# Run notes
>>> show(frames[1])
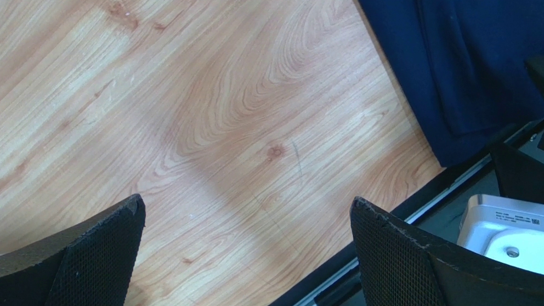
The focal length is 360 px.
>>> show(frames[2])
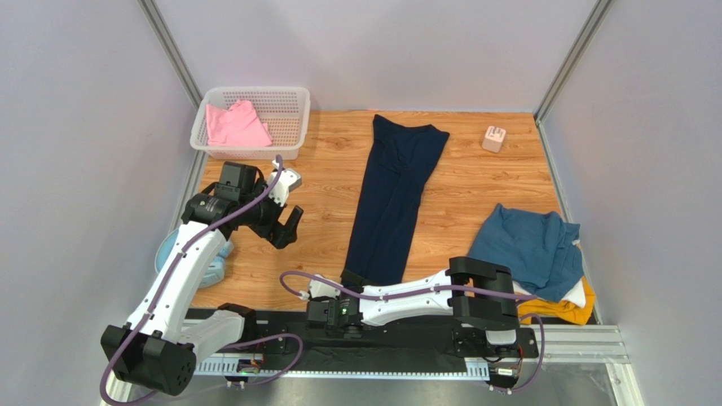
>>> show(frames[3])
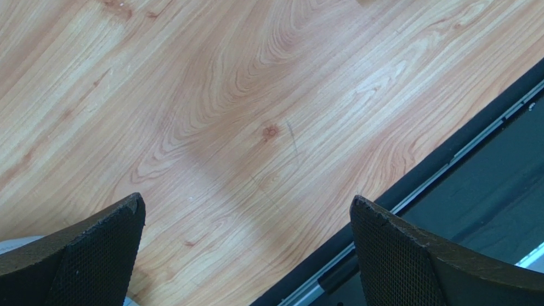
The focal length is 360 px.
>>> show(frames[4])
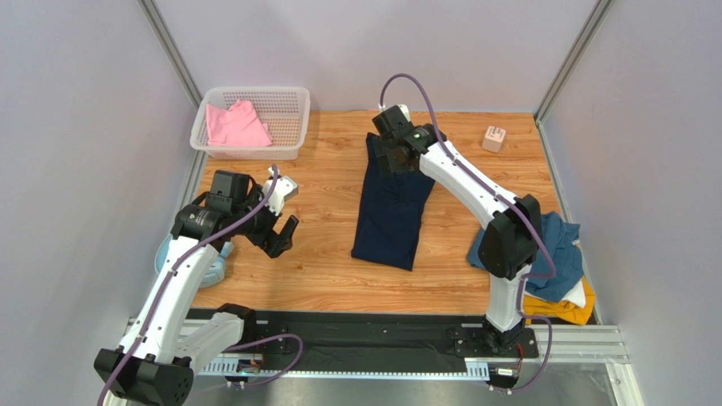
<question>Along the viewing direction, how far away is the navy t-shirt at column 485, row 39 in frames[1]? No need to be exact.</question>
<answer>Somewhere near 31 cm.</answer>
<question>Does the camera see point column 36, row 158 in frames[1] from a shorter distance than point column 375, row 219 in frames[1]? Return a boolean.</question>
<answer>False</answer>
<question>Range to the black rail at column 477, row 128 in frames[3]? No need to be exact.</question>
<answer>Maybe 34 cm.</answer>
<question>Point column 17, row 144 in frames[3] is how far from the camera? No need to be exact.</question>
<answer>Looks like 30 cm.</answer>
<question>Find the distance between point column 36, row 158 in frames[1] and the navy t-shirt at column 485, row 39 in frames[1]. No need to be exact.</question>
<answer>My estimate is 40 cm.</answer>
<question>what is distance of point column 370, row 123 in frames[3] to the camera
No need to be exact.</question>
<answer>Roughly 33 cm from the viewpoint.</answer>
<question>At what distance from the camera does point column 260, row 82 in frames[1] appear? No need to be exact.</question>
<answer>The camera is 30 cm from point column 260, row 82 in frames[1].</answer>
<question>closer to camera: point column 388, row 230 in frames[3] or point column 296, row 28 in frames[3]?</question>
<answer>It looks like point column 388, row 230 in frames[3] is nearer.</answer>
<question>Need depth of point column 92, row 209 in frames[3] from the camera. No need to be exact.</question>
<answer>About 32 cm from the camera.</answer>
